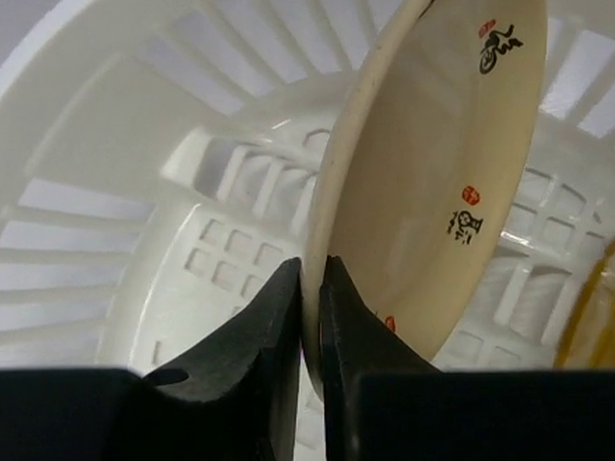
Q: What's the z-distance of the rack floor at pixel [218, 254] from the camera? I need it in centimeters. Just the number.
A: 35.8
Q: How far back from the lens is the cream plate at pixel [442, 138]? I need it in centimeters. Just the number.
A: 18.8
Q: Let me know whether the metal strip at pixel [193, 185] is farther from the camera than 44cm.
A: Metal strip not found
